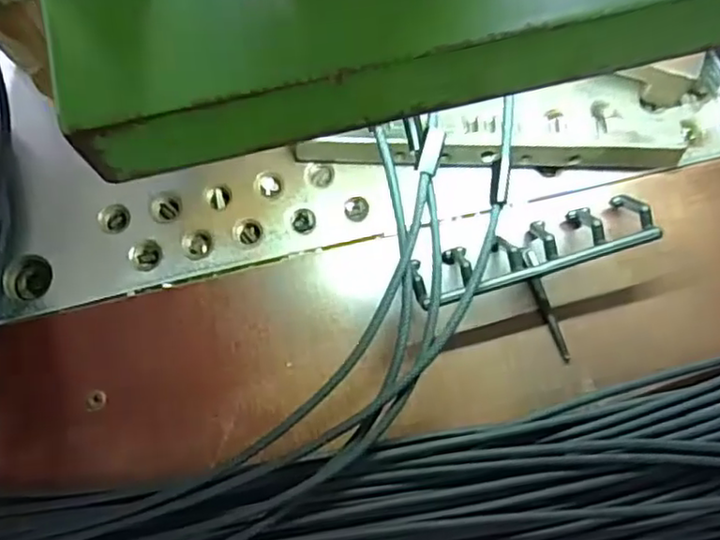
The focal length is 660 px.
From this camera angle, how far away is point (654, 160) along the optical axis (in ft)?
1.003

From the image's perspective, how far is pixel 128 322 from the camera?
0.302 metres

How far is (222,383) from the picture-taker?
0.956 ft

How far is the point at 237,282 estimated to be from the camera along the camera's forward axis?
0.305 meters

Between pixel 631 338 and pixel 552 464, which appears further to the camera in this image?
pixel 631 338

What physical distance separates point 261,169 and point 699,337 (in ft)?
0.717

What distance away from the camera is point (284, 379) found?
0.292 metres

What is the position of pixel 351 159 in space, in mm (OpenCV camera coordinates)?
(-4, -53, 319)

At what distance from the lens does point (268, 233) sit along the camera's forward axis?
0.309 m

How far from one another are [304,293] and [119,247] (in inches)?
3.55

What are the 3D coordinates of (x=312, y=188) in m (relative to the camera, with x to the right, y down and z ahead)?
(-0.023, -0.039, 0.315)

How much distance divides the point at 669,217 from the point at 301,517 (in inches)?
8.51

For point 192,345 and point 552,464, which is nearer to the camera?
point 552,464

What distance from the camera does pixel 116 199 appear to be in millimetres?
311

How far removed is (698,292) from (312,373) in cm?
18.3

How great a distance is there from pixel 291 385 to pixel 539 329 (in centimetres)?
11.4

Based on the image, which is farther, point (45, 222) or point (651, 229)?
point (45, 222)

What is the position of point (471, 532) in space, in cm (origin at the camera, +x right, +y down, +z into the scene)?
(4.4, 10.5, 26.3)

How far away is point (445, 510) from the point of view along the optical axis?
266 mm

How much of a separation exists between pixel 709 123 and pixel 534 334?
0.140 meters

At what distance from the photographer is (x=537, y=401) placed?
0.954ft
